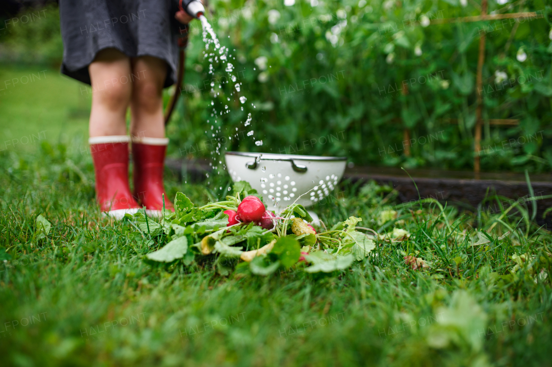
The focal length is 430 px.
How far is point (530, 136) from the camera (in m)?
1.15
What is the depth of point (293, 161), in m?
0.84
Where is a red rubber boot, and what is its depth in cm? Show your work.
Location: (112, 175)
Edges: (106, 136), (119, 219)
Span in pixels = √((119 - 106)² + (219 - 136)²) = 84 px
Actual span ≈ 18.4 cm
Distance = focal length × actual span / span in pixels = 430 × 18.4 / 84 = 94.2 cm
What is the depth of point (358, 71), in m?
1.31
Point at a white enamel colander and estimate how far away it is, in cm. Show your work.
Location: (287, 175)
Edges: (226, 168), (339, 180)
Span in pixels = √((339 - 226)² + (180 - 168)²) = 114 px
Actual span ≈ 22.8 cm
Distance = focal length × actual span / span in pixels = 430 × 22.8 / 114 = 86.0 cm
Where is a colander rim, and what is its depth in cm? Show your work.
Location: (285, 156)
Edges: (225, 153), (346, 159)
Span in pixels = √((346 - 225)² + (159 - 153)²) = 121 px
Actual span ≈ 24.4 cm
Distance = focal length × actual span / span in pixels = 430 × 24.4 / 121 = 86.7 cm
